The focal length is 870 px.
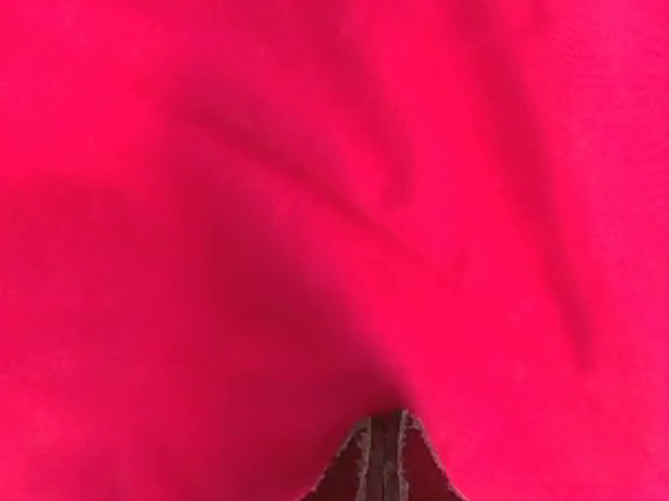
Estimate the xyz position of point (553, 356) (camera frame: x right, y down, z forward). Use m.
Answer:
(0.039, 0.019, 0.149)

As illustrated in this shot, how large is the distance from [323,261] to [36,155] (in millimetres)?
43

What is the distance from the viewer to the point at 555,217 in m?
0.142

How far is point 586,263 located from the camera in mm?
145

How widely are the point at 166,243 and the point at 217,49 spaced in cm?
2.9

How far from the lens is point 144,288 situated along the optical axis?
131 mm

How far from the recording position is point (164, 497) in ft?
0.449

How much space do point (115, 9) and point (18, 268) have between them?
0.038 meters

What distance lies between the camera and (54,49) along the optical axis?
122 millimetres

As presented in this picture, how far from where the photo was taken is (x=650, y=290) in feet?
0.491

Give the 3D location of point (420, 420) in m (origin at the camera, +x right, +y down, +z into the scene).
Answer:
(0.015, 0.029, 0.145)

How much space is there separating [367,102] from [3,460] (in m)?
0.076

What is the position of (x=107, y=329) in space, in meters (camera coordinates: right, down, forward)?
(-0.034, 0.012, 0.131)

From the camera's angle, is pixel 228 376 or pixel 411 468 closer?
pixel 411 468

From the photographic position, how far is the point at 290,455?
14.1 centimetres

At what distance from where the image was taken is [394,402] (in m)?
0.143

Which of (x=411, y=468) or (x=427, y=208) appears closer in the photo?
(x=411, y=468)

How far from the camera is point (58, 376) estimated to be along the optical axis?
0.130m

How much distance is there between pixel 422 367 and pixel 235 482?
0.036 meters

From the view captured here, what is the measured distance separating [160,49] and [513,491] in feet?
0.316
